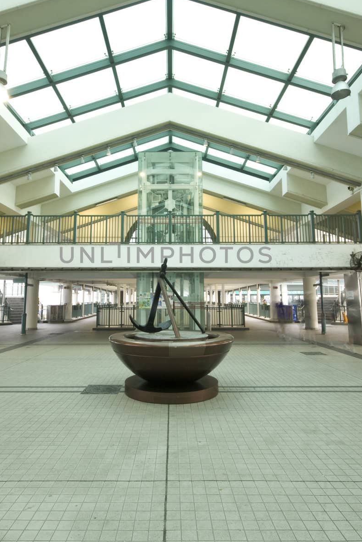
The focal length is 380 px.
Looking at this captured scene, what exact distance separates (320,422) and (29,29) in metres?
9.91

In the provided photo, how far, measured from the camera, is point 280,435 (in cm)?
480

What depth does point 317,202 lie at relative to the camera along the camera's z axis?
17881 mm

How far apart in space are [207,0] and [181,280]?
935cm

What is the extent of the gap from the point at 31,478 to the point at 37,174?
15.3 meters

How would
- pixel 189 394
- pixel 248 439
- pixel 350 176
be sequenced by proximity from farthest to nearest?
pixel 350 176 > pixel 189 394 > pixel 248 439

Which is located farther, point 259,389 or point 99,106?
point 99,106

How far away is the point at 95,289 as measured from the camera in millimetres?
40820

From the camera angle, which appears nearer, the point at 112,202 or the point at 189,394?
the point at 189,394

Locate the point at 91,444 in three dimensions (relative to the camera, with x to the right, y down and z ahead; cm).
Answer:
(-102, 197, 438)

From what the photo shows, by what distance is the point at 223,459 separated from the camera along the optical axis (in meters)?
4.02

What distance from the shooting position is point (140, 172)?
675 inches

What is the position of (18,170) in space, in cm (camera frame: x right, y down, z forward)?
(-634, -393, 1428)

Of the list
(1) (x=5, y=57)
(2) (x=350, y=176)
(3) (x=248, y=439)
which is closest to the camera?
(3) (x=248, y=439)

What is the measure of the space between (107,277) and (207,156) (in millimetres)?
8870

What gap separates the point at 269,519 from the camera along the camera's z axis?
299 cm

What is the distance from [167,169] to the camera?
1760 centimetres

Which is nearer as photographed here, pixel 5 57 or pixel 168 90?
pixel 5 57

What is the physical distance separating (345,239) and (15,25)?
494 inches

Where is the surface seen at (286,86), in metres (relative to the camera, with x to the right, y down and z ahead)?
(3.67, -6.43, 13.02)

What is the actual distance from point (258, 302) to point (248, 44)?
82.9 ft

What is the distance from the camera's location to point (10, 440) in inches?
178

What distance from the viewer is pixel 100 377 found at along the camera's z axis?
8.18 m
